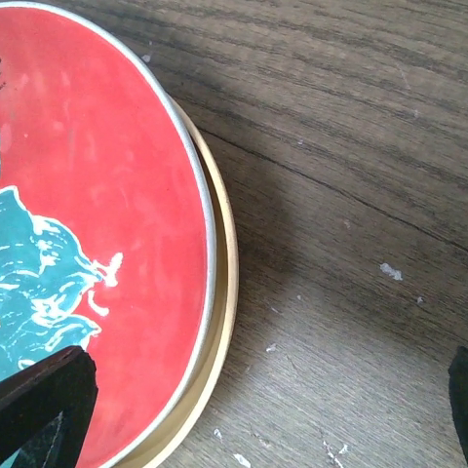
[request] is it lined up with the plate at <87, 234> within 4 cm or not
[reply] no
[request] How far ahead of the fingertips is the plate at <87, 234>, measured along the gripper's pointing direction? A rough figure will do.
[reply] 8 cm ahead.
